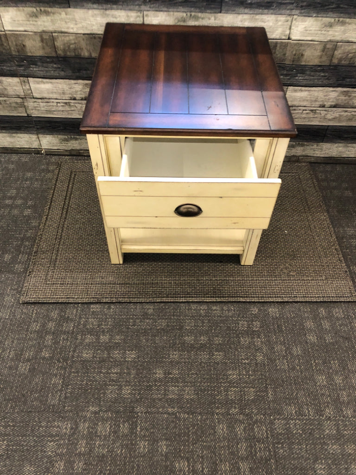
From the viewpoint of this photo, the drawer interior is 1.6 m away.
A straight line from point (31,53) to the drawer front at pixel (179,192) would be 0.8 m long.
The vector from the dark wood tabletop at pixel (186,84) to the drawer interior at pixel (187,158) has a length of 0.3 m.
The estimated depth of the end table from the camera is 1.3 m.
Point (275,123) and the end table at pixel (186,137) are 0.2 m apart.
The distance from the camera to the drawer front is 1.4 m.
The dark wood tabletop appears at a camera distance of 1.4 m.
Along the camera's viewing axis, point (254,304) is 1.6 m out.
